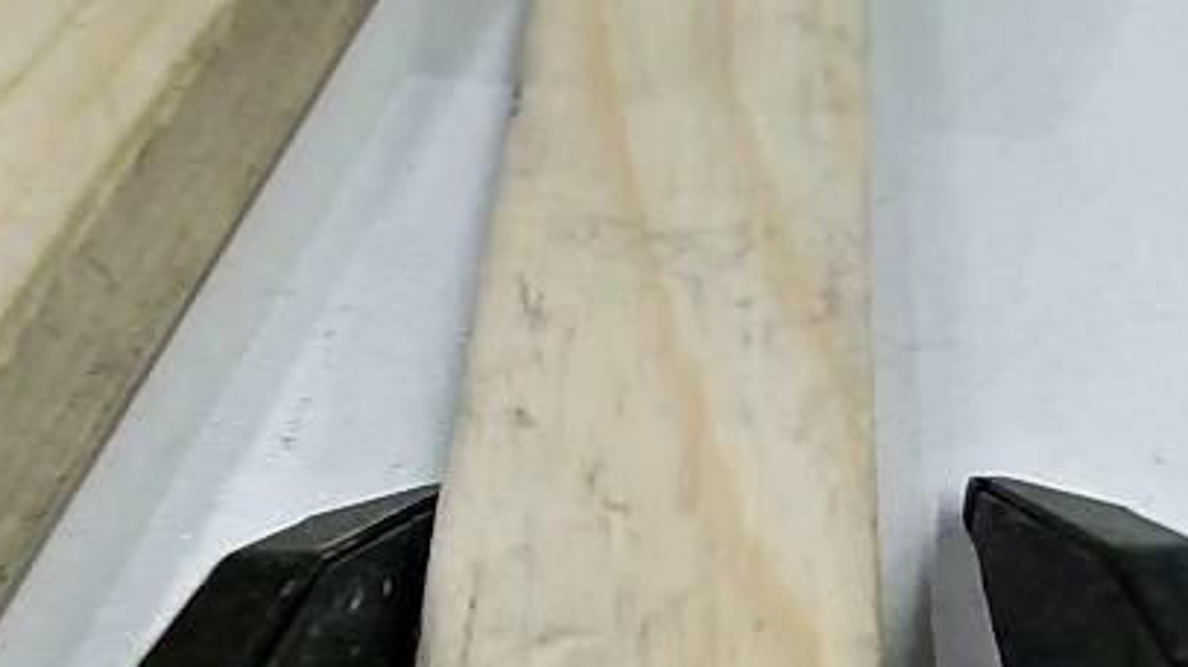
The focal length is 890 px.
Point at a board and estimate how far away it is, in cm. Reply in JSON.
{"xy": [653, 566], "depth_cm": 7.8}
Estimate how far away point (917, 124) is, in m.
0.12
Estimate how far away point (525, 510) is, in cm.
8.1
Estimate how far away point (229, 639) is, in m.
0.06
